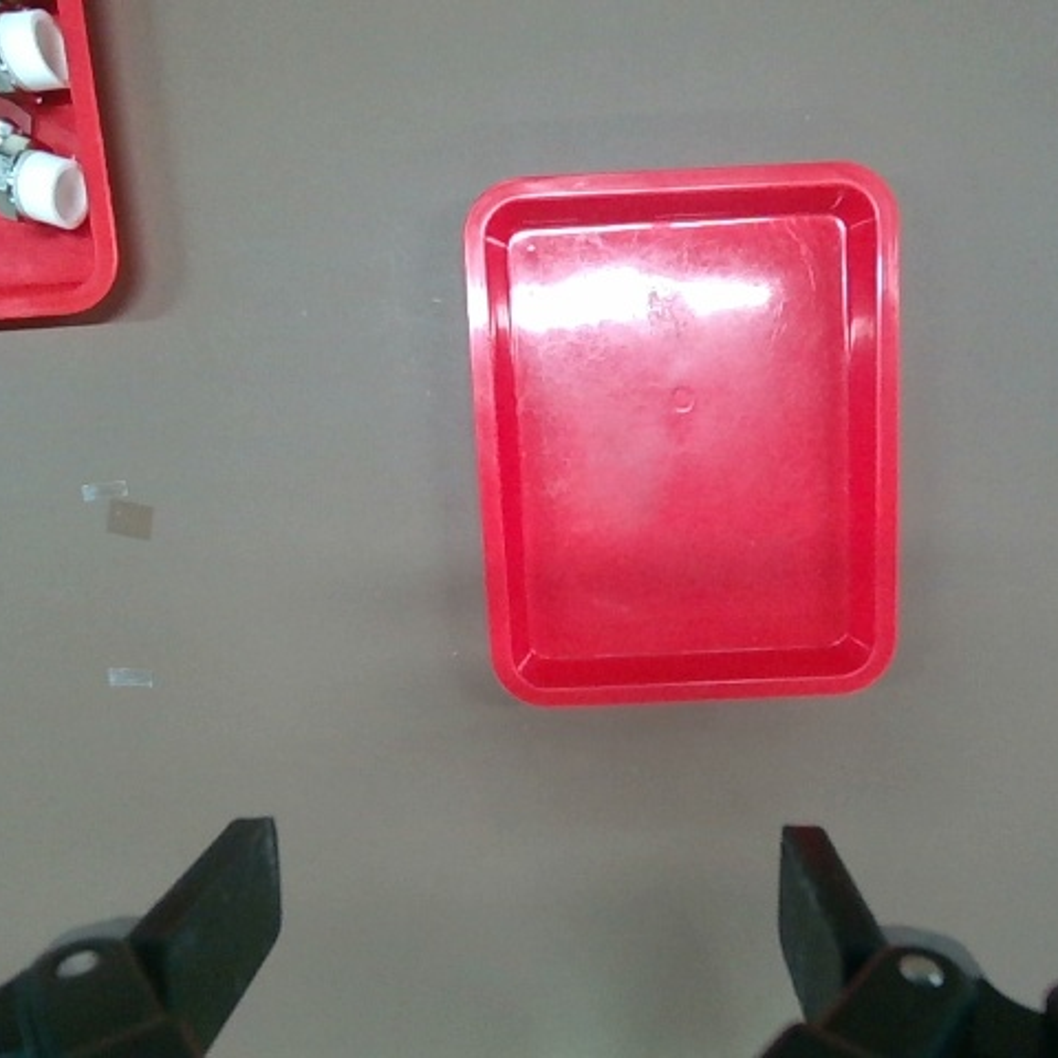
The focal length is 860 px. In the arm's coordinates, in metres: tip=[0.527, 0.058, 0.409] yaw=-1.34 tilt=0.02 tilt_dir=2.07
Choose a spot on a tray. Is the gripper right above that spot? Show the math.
Tray: pixel (684, 331)
Where the gripper would land: (585, 547)
Offset right in the picture ≈ 0.065 m
Offset up in the picture ≈ 0.139 m
Picture right, in the arm's axes = (cos(yaw), sin(yaw)) = (cos(-1.34), sin(-1.34)) = (0.229, -0.973)
Picture up, in the arm's axes = (-sin(yaw), cos(yaw)) = (0.973, 0.229)
Move = offset right * picture right + offset up * picture up = 0.065 * (0.229, -0.973) + 0.139 * (0.973, 0.229) = (0.150, -0.031) m
Goal = tip + move = (0.527, 0.058) + (0.150, -0.031) = (0.677, 0.027) m
Distance to move = sqrt(0.150^2 + (-0.031)^2) = 0.153 m
Lined up (within 0.02 m)? 0.153 >= 0.02, so no
